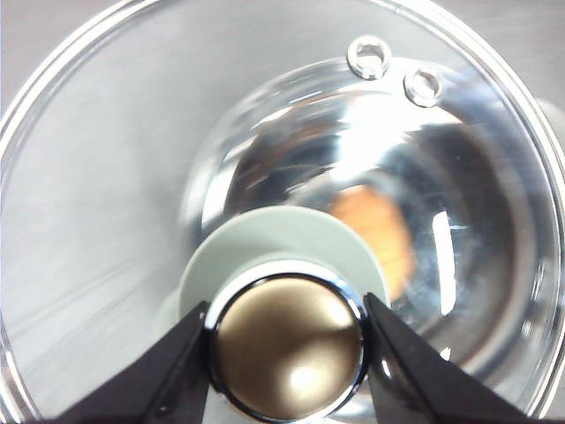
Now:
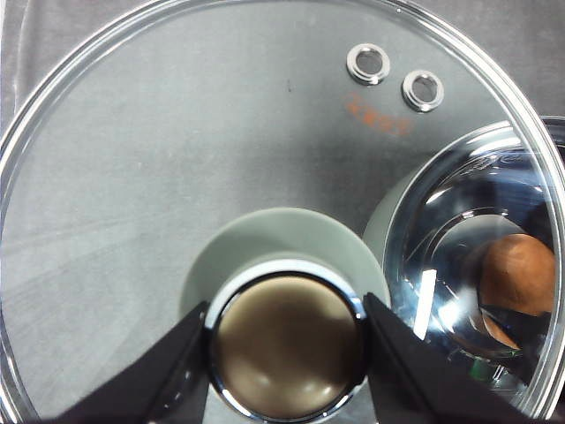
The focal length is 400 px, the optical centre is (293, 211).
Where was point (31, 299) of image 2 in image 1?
out of view
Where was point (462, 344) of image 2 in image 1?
hidden
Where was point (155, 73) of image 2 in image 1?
out of view
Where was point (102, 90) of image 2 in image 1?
out of view
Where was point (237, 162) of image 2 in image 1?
[68, 194]
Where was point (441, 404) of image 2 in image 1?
on the gripper
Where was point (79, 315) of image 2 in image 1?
out of view
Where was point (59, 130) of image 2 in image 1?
out of view
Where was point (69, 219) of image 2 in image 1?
out of view
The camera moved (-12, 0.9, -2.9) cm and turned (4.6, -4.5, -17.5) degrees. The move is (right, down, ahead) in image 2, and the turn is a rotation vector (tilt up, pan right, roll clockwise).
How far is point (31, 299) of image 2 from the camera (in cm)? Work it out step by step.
In image 1: out of view, so can't triangulate
Depth: about 44.0 cm
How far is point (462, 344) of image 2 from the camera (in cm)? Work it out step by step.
In image 1: hidden, so can't triangulate
Depth: about 36.5 cm
